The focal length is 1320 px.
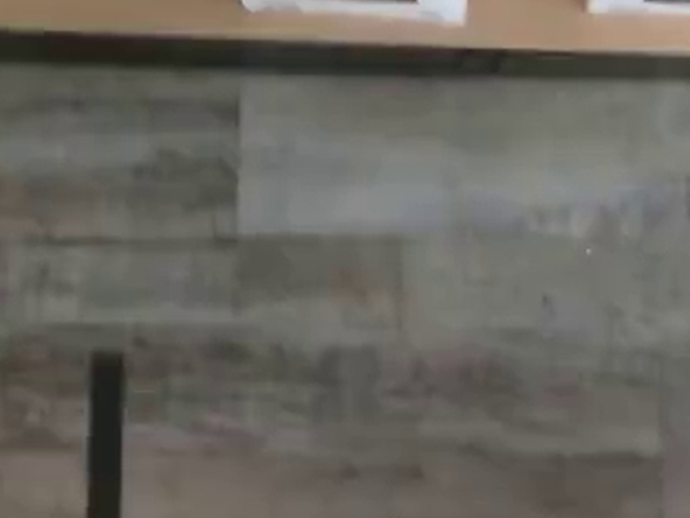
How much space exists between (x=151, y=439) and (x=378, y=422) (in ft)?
0.42

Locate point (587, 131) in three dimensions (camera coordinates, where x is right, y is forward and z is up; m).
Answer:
(0.142, 0.770, 0.075)

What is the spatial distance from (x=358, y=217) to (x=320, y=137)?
0.05 meters

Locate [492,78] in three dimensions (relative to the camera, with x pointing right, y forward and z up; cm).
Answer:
(8.7, 77.8, 10.7)

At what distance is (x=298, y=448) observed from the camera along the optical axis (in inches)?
30.02

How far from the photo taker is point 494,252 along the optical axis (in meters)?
0.77

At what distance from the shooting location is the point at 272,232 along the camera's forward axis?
0.78 meters

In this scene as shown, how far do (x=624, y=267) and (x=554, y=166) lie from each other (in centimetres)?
7.2

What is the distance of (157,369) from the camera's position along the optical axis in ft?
2.54

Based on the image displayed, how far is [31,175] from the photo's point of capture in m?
0.80

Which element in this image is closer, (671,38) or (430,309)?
(671,38)

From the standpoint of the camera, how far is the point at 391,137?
78.0 centimetres

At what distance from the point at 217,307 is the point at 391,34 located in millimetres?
189

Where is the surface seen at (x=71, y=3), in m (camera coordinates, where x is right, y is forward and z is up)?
(-0.147, 0.727, 0.138)

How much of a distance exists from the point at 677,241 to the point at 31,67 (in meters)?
0.39

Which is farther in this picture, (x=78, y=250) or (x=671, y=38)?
(x=78, y=250)

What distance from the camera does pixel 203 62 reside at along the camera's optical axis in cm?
79.2

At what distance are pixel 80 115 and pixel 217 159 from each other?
0.09 meters

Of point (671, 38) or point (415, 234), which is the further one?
point (415, 234)

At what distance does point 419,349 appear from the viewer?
76.3 cm

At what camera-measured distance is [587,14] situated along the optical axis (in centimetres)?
70.3
